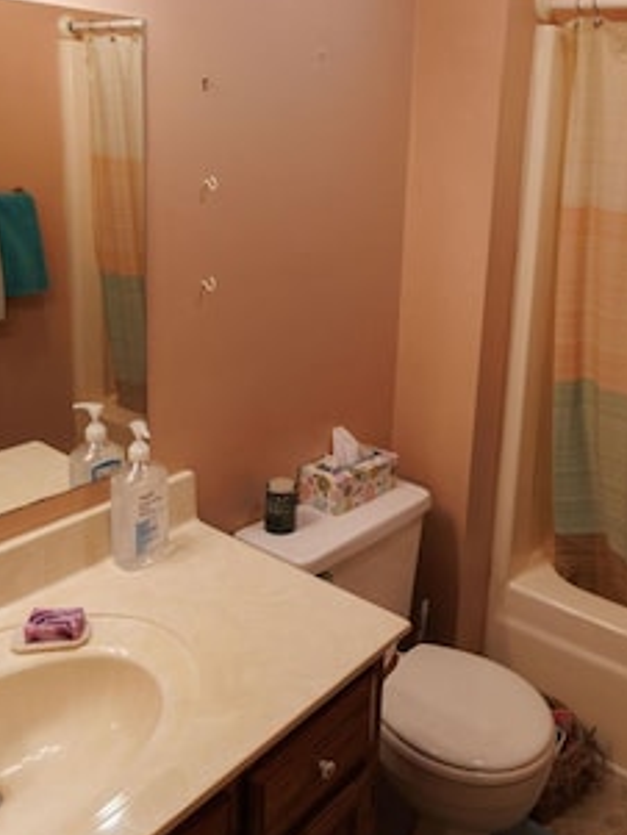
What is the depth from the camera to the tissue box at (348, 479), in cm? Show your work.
Edge pixels: (299, 491), (395, 472)
Actual size parallel to the image plane: about 22.6 cm
Size in the image = sqrt((395 - 299)^2 + (491 - 472)^2) = 98 px
Focal length: about 810 px
Depth = focal length * actual size / size in the image = 810 * 22.6 / 98 = 186.8 cm
